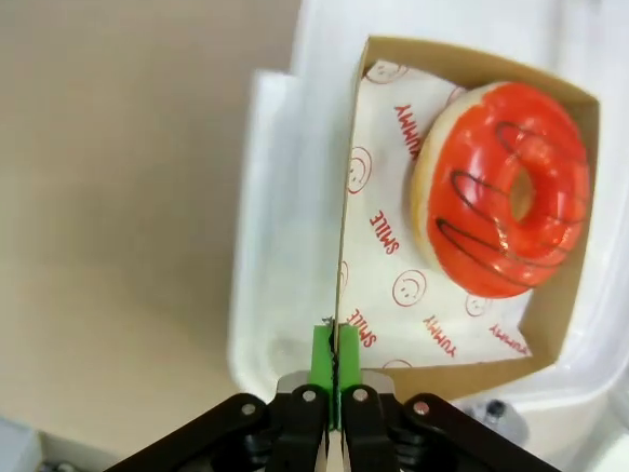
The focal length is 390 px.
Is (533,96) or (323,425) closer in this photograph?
(323,425)

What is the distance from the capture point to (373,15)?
0.17 metres

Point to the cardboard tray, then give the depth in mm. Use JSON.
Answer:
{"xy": [472, 61], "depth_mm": 156}

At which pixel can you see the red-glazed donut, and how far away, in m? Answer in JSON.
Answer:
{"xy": [505, 186], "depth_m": 0.152}

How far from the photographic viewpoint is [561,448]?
1.004ft

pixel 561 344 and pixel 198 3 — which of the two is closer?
pixel 198 3

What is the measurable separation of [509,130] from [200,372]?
0.716 feet

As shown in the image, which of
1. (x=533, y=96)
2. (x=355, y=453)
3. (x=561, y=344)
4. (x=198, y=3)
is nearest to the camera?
(x=355, y=453)

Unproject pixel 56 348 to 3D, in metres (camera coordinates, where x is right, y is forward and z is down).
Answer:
(-0.175, 0.218, 0.075)

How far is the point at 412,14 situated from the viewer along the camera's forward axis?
17.4cm

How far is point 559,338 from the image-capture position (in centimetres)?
20.8

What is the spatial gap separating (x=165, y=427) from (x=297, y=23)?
10.56 inches

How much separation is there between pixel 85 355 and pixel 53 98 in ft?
0.53

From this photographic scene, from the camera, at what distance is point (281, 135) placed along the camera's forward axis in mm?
173

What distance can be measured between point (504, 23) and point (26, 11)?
0.28 m

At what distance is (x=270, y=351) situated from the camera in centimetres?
21.0

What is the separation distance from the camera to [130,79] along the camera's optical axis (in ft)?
0.59

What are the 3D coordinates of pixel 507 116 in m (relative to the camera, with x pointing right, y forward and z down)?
(0.081, 0.147, -0.051)

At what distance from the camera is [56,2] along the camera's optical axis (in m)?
0.16
